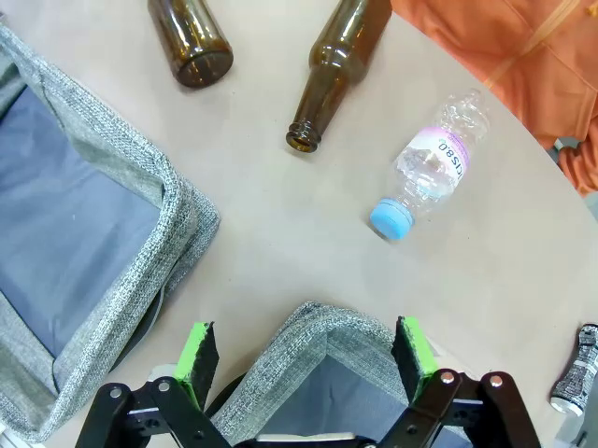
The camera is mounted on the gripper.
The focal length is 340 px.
Work out how far point x=84, y=119 is from the camera's viewpoint.
1: 16.1 cm
2: 8.8 cm
Answer:
1: 16.1 cm
From where the camera stands, is point x=515, y=259 or point x=53, y=266 closer?
1: point x=53, y=266
2: point x=515, y=259
Answer:
1: point x=53, y=266
I want the one farther from the camera, point x=112, y=244 or point x=334, y=316.
1: point x=112, y=244
2: point x=334, y=316
Answer:
1: point x=112, y=244
Which is further into the scene, point x=477, y=261 or point x=176, y=201?
1: point x=477, y=261
2: point x=176, y=201
Answer:
1: point x=477, y=261
Based on this photo, what's the distance between point x=334, y=316 and point x=515, y=259?
1: 36.9 cm
2: 16.0 cm
3: 10.5 cm
4: 24.3 cm
Answer:
4: 24.3 cm
distance from point x=176, y=201 to point x=112, y=244?
1: 20.4 cm
2: 32.2 cm
3: 12.9 cm
4: 8.1 cm
Answer:
3: 12.9 cm
